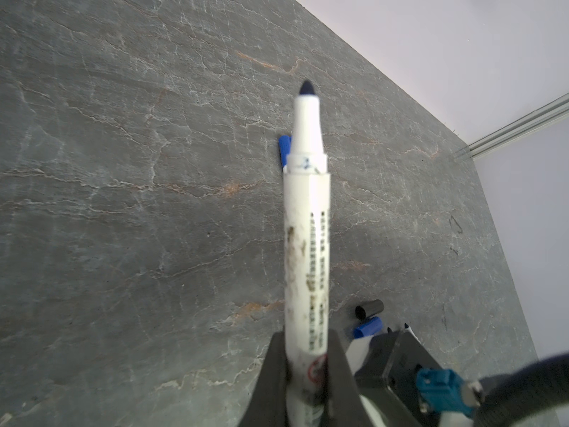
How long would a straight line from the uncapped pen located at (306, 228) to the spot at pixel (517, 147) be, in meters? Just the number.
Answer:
0.857
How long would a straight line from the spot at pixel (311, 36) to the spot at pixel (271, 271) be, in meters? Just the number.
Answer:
0.365
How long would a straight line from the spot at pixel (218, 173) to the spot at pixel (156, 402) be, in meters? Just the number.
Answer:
0.159
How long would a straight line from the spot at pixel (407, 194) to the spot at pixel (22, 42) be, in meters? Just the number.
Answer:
0.448
